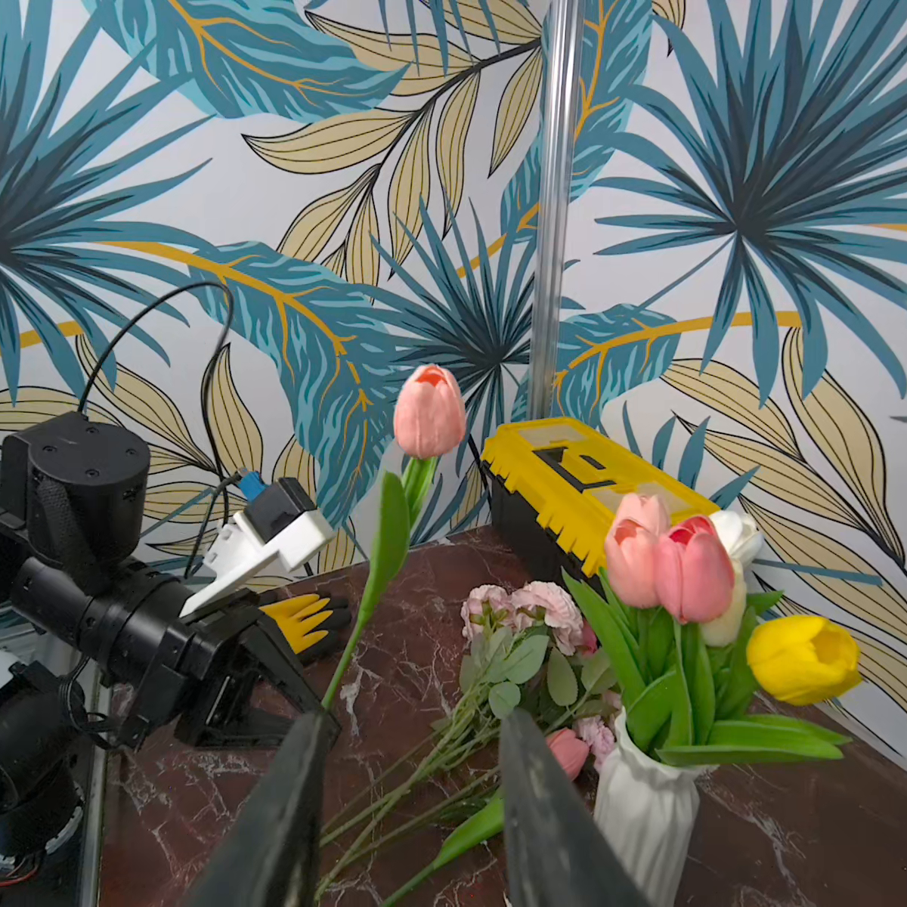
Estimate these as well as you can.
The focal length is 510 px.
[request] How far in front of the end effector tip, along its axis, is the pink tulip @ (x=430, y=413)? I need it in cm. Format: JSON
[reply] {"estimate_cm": 13.8}
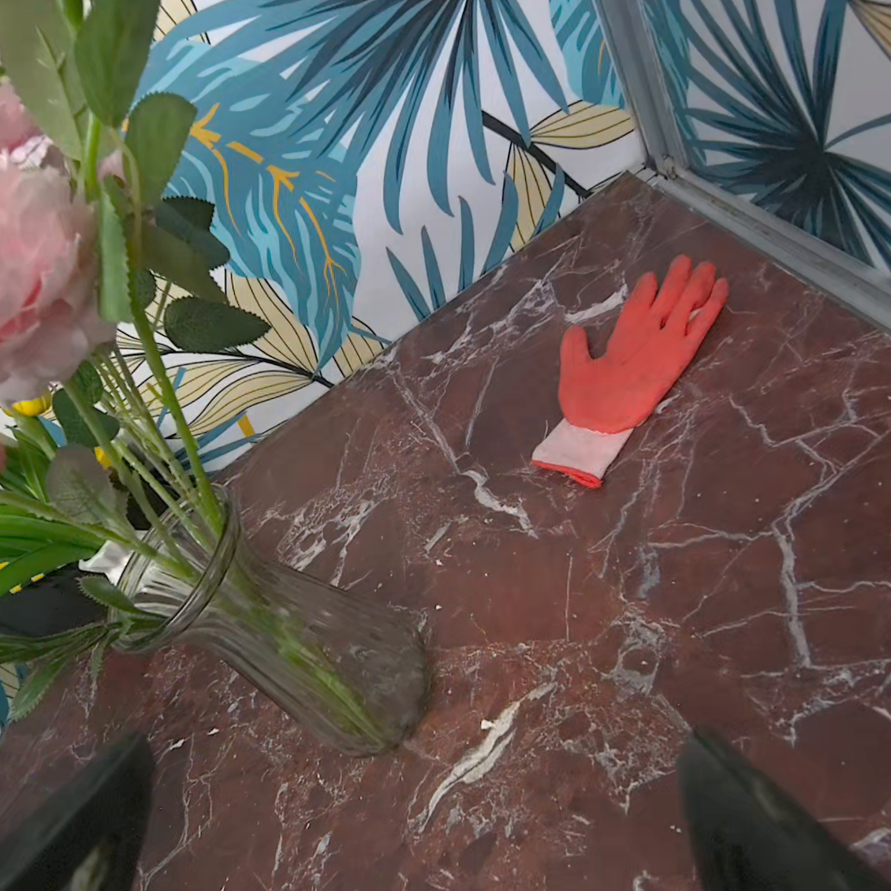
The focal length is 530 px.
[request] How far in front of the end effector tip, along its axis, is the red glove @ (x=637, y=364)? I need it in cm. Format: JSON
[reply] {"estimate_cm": 38.6}
